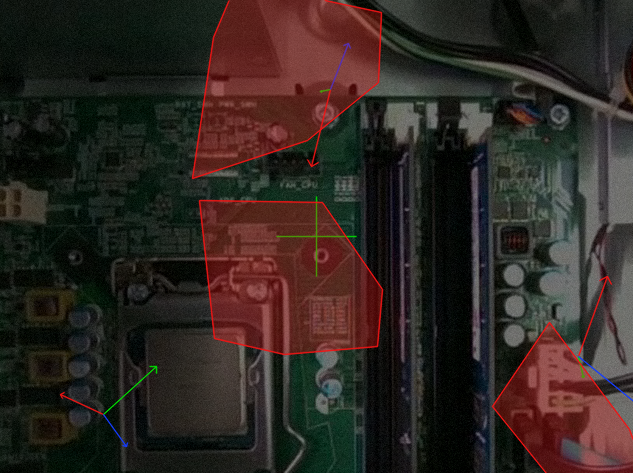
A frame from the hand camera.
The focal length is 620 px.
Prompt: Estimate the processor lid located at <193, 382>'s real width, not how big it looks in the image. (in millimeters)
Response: 30 millimeters

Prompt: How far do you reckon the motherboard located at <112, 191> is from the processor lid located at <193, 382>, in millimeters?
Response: 64 millimeters

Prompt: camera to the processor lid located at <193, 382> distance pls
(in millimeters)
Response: 184 millimeters

